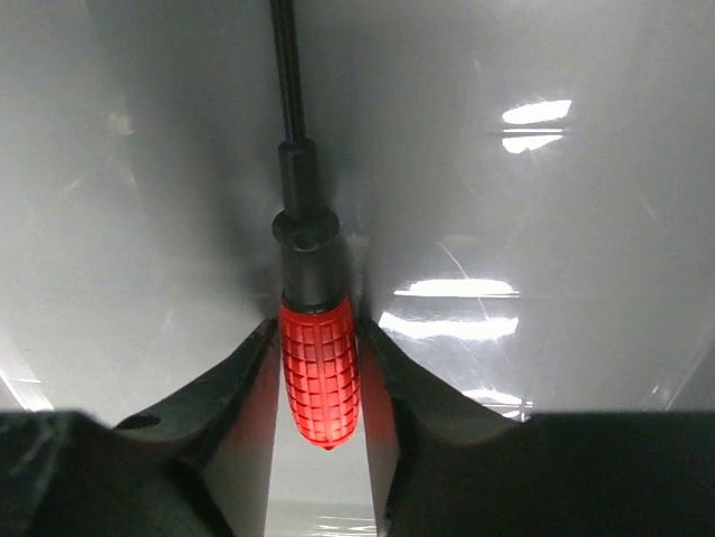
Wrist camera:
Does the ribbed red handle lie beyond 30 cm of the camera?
no
